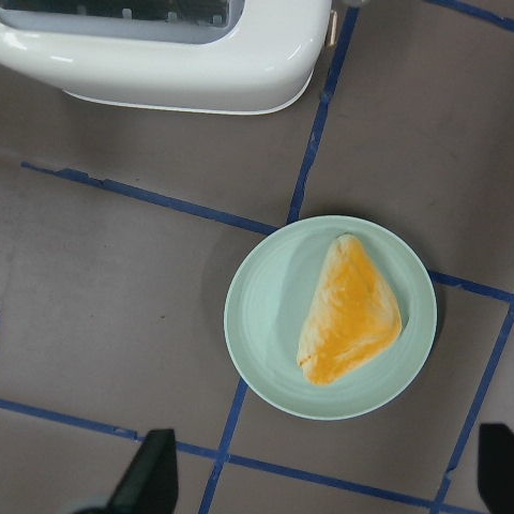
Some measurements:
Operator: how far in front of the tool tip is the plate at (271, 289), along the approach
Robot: about 0.314 m
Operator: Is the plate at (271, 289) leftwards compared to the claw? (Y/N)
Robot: Y
